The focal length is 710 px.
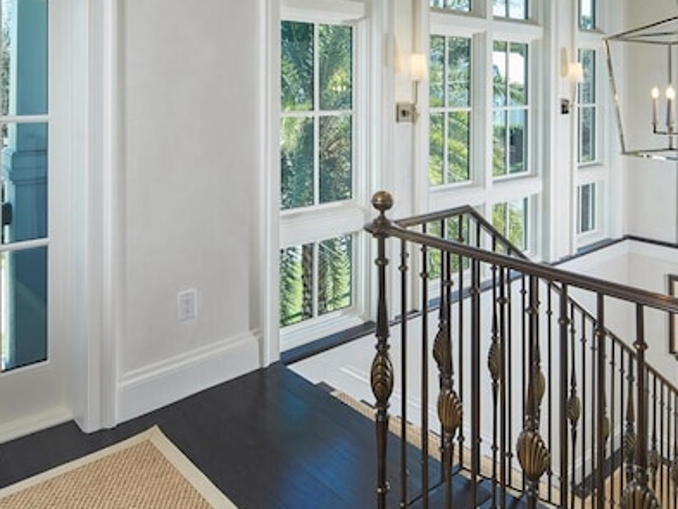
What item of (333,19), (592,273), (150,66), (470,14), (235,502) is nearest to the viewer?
(235,502)

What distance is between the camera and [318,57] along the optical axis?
11.7 feet

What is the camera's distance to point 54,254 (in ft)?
9.42

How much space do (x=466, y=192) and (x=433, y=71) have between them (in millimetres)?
776

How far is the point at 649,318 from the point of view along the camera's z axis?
18.3ft

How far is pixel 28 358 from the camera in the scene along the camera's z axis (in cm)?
289

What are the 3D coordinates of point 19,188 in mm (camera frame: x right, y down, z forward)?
(-1200, -253, 2781)

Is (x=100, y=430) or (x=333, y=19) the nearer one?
(x=100, y=430)

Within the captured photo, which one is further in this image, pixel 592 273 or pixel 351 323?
pixel 592 273

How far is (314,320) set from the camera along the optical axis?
3730 mm

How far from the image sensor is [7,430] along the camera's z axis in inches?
112

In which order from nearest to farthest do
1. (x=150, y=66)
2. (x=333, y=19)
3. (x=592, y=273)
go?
(x=150, y=66)
(x=333, y=19)
(x=592, y=273)

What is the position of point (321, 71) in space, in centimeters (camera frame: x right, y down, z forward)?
(-9, -94, 361)

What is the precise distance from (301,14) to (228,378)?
1.74 metres

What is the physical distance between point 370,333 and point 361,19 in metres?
1.66

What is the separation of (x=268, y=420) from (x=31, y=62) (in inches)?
65.0

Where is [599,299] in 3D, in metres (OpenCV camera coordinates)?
(0.57, 0.10, 1.52)

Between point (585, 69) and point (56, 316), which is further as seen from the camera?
point (585, 69)

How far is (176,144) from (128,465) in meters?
1.24

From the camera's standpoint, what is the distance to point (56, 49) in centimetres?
277

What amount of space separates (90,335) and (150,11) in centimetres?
128

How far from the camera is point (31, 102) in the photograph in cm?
276

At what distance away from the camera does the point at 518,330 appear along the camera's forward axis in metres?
4.80
